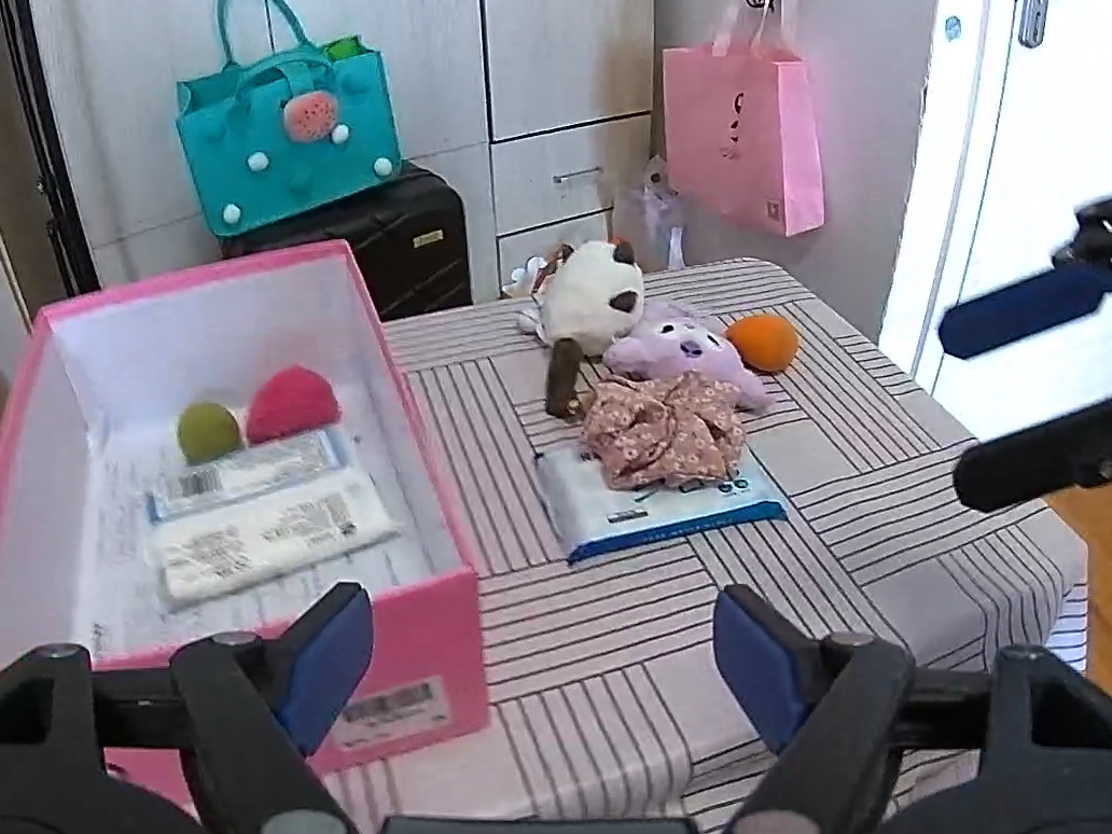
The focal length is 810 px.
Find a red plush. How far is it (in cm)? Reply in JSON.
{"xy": [293, 402], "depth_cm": 47.3}
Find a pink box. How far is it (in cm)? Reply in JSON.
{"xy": [108, 377], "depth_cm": 46.8}
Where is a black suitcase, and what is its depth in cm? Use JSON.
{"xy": [407, 241], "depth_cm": 113.0}
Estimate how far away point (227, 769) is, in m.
0.069
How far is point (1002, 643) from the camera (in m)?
0.376
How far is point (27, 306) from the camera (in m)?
1.206
